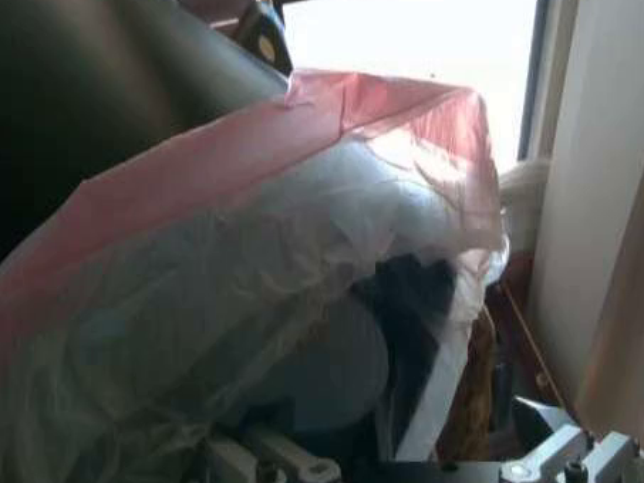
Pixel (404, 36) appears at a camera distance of 2.96 m.
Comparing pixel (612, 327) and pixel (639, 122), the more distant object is pixel (612, 327).
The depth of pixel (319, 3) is 2.79 m.
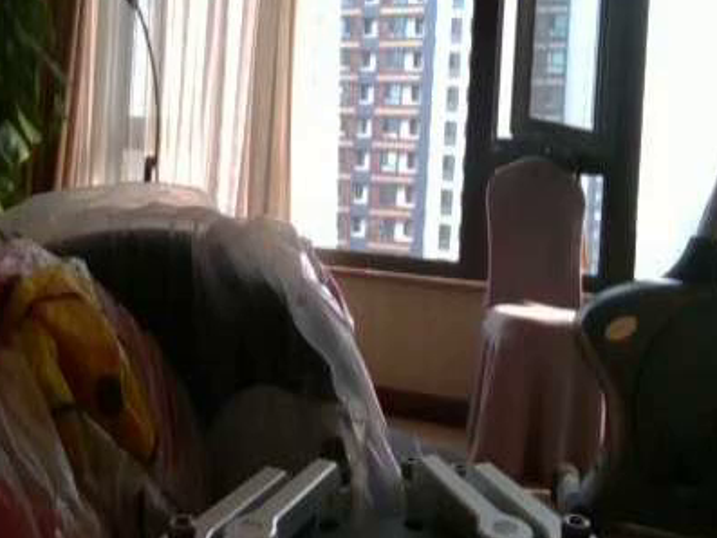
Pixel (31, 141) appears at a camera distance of 2.30 m.
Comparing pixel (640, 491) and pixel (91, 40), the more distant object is pixel (91, 40).
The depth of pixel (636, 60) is 2.51 m.
